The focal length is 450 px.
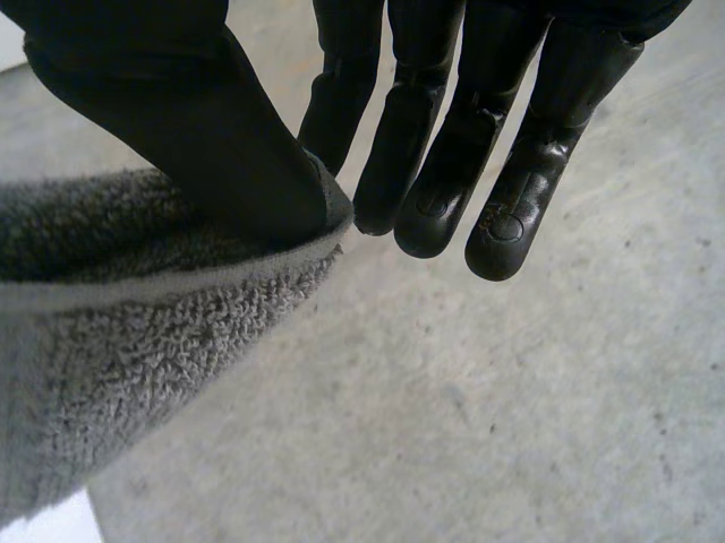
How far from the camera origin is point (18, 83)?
0.821 m

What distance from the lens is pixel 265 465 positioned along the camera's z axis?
2.225 feet

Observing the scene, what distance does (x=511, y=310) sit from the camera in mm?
736

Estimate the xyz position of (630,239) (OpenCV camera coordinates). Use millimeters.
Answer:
(470, -49, 765)

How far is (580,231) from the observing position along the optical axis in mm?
768

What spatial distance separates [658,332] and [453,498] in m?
0.431

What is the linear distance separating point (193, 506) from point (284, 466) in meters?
0.147

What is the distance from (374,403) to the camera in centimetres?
70.1

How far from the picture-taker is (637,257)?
758 mm

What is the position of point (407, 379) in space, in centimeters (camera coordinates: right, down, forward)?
(7.7, 17.8, 70.9)

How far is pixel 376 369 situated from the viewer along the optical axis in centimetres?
71.2

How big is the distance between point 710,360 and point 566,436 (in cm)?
27.4

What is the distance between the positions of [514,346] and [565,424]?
0.141m

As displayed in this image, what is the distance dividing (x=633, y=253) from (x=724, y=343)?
19.9 cm

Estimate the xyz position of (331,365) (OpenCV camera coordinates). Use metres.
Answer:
(-0.043, 0.157, 0.713)

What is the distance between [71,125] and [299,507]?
768 mm

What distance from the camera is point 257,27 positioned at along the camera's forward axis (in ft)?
2.798

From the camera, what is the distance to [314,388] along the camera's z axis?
70.5 cm
